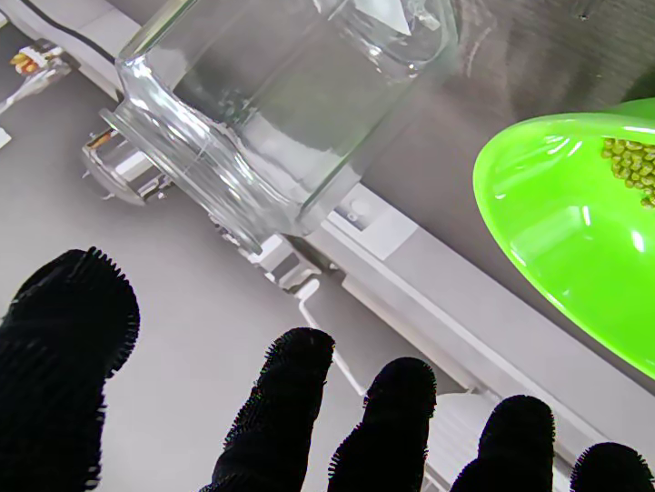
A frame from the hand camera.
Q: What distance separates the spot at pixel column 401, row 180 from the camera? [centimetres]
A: approximately 46.2 centimetres
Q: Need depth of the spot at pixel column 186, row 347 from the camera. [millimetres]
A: approximately 489 millimetres
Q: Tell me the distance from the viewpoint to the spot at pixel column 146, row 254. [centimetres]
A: approximately 54.4 centimetres
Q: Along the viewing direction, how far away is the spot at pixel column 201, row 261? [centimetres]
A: approximately 53.3 centimetres
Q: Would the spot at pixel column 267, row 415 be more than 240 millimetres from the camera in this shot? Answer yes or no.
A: no
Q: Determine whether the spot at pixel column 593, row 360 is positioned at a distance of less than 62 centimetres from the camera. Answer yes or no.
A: yes
